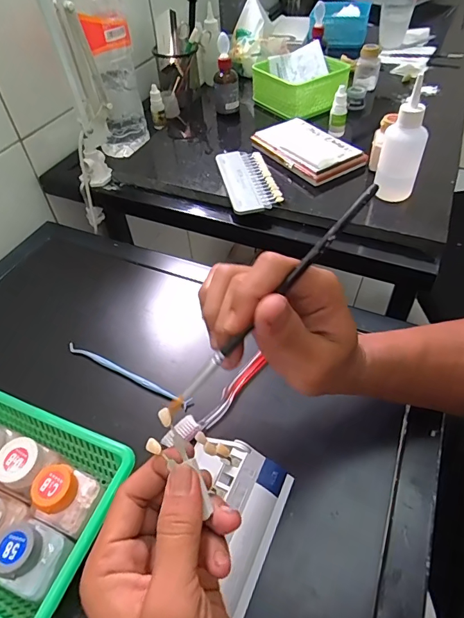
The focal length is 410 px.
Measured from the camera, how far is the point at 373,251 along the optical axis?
1.664ft

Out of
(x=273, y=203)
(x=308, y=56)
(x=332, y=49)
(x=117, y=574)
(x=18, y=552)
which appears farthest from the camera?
(x=332, y=49)

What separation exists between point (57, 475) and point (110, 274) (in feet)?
1.050

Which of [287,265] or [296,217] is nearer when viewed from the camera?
[287,265]

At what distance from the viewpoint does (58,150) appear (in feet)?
2.355

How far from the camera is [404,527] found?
349 mm

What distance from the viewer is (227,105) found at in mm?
688

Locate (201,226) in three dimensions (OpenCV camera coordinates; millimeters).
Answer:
(-42, -117, 558)

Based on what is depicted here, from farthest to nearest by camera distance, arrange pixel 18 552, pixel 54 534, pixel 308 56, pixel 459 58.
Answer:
pixel 459 58 → pixel 308 56 → pixel 54 534 → pixel 18 552

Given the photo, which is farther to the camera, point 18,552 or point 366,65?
point 366,65

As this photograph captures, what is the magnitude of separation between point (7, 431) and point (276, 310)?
0.935 feet

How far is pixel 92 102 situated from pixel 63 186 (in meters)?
0.150

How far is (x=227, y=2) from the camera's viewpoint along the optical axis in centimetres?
93.2

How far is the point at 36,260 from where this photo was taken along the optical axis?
1.933 feet

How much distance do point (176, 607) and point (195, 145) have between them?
0.838 m

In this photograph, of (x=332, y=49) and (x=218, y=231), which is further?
(x=332, y=49)

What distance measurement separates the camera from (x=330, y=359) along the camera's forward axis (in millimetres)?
259

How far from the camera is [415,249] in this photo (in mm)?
487

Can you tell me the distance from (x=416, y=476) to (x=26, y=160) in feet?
2.201

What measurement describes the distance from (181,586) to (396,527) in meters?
0.213

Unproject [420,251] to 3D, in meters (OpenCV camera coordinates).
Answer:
(0.225, -0.071, 0.486)

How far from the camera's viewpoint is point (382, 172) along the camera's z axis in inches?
19.25

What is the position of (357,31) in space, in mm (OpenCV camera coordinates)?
(298, -661, 910)
